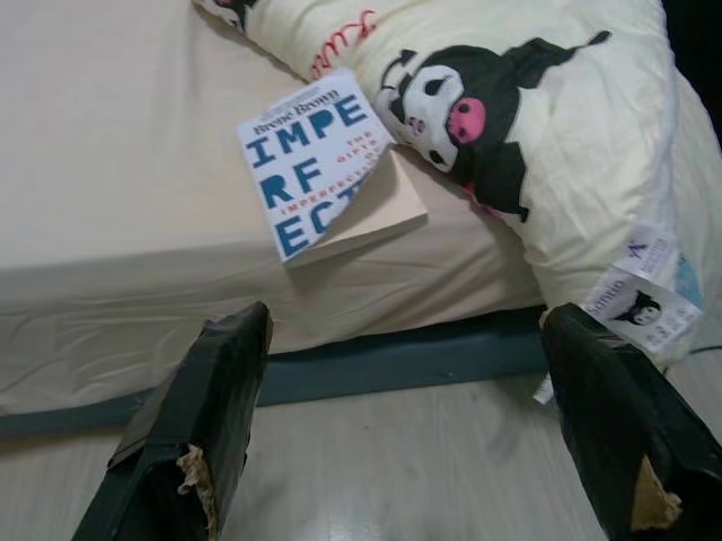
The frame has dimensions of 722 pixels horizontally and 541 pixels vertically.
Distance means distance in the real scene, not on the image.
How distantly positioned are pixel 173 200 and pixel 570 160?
417mm

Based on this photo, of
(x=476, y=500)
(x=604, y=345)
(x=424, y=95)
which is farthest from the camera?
(x=476, y=500)

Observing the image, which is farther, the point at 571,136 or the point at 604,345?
the point at 571,136

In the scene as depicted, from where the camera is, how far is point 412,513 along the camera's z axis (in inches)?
28.68

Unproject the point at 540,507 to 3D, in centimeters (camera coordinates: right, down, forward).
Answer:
(28.7, 38.8, 73.3)

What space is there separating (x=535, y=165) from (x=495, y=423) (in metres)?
0.546

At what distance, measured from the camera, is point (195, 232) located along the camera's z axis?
499mm

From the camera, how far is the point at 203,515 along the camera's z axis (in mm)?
71

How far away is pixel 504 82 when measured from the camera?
0.452 meters

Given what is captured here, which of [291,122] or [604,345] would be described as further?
[291,122]

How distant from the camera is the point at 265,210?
50.6 cm

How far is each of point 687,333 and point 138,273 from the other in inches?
21.60

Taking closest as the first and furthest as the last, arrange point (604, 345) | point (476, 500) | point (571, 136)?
1. point (604, 345)
2. point (571, 136)
3. point (476, 500)

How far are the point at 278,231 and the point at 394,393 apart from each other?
1.561 feet

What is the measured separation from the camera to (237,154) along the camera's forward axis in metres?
0.566

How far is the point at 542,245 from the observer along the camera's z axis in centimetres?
42.6

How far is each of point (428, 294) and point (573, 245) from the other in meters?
0.183

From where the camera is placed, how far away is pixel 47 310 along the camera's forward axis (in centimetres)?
51.8

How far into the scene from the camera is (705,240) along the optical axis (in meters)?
0.490

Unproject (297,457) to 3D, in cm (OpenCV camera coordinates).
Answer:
(-10.9, 32.1, 77.0)

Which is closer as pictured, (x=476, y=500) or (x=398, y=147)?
(x=398, y=147)

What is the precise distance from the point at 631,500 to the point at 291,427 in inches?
30.85

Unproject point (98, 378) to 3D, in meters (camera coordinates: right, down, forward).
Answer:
(-0.358, 0.152, 0.621)
